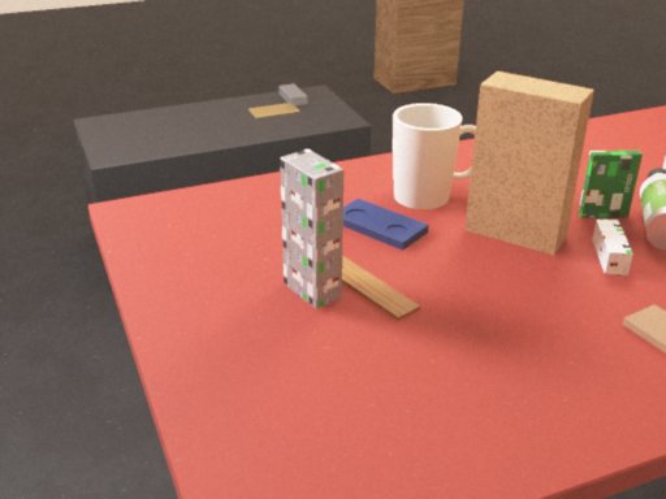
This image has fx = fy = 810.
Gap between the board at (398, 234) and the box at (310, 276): 0.116 metres
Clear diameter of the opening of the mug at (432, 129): 0.083 metres
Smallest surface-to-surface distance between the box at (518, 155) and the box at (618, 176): 0.059 metres
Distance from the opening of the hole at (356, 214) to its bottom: 0.003 metres
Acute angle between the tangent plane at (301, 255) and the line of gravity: 0 deg
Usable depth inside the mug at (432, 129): 0.114 metres
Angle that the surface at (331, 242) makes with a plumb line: 0 deg
